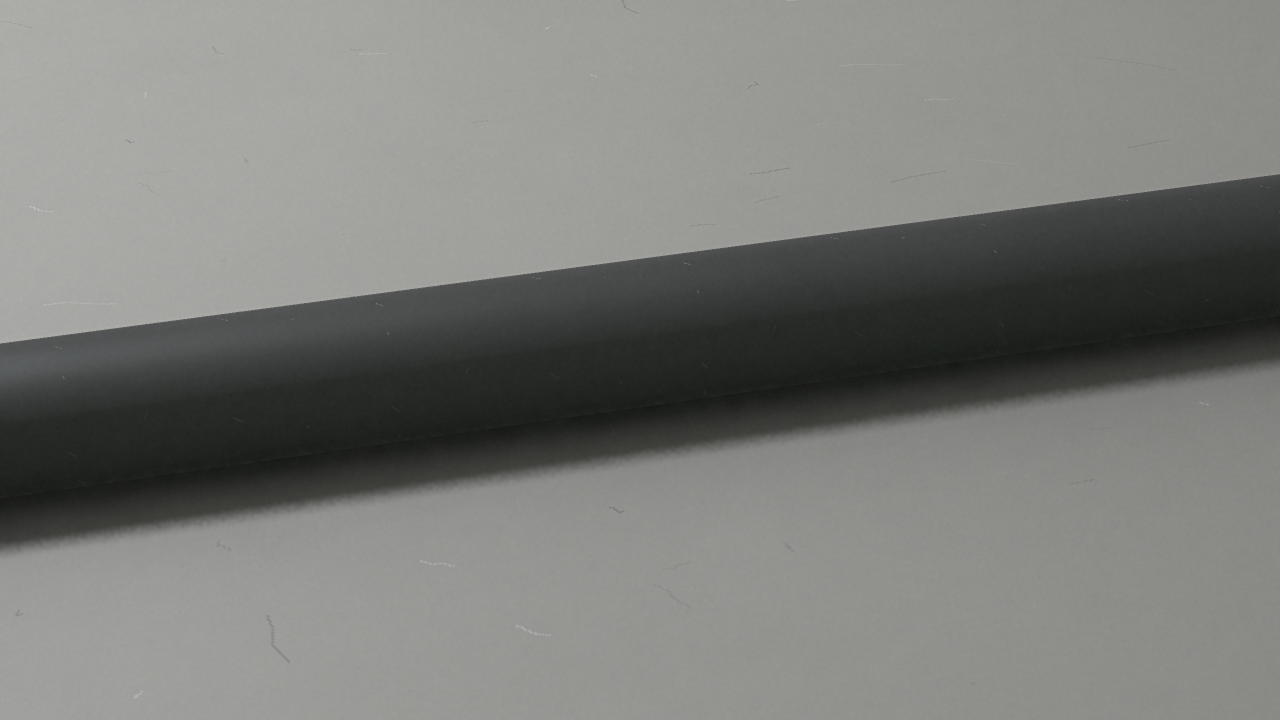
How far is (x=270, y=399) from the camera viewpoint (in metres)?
0.407

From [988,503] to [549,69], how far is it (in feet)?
0.664

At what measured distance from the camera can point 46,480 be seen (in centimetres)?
40.6

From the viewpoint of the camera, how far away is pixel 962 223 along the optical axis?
0.434 metres

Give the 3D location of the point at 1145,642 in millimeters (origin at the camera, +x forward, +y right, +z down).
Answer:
(369, 72, 40)

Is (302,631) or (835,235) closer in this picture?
(302,631)

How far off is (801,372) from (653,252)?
0.068 metres

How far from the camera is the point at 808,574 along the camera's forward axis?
1.272ft

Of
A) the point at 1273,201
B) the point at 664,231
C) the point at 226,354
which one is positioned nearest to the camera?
the point at 226,354

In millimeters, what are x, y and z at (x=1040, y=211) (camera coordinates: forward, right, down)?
(437, 68, -25)

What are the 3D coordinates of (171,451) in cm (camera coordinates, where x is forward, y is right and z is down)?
(40.8, -7.4, 1.4)

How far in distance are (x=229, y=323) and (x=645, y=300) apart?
0.219 ft

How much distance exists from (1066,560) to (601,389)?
8.1cm

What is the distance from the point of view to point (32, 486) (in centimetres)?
40.7

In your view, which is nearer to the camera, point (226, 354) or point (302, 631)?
point (302, 631)

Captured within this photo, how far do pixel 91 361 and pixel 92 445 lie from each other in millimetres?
13

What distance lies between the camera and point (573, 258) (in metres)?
0.486

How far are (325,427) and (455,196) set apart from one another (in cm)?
11.1

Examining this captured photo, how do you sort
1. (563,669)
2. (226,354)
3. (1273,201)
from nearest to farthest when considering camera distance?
(563,669)
(226,354)
(1273,201)

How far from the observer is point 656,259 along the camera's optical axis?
427 mm

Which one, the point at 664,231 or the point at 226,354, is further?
the point at 664,231

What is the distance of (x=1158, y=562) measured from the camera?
1.270ft

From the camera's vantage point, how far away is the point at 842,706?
14.10 inches
